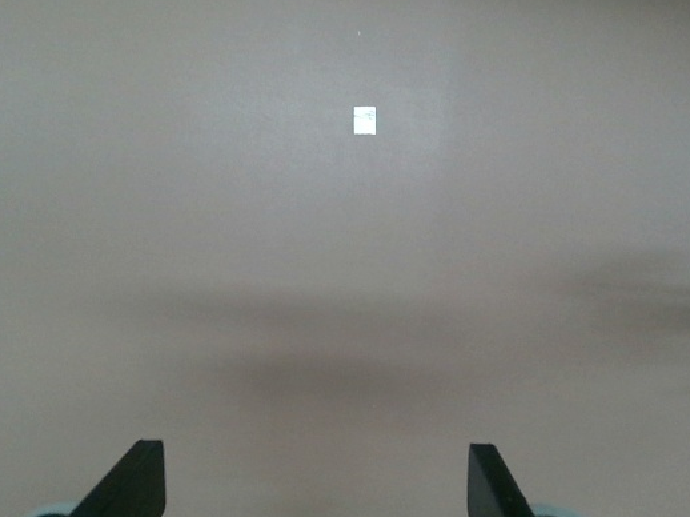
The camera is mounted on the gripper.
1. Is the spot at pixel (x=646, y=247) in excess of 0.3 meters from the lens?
Yes.
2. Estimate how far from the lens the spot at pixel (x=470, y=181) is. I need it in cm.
58.4 centimeters.
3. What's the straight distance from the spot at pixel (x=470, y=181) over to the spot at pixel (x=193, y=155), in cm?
31.1 centimeters.
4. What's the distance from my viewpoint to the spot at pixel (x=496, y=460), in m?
0.137 meters.
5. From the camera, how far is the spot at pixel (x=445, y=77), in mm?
566 millimeters.
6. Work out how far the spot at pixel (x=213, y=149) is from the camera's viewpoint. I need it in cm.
57.1 centimeters.
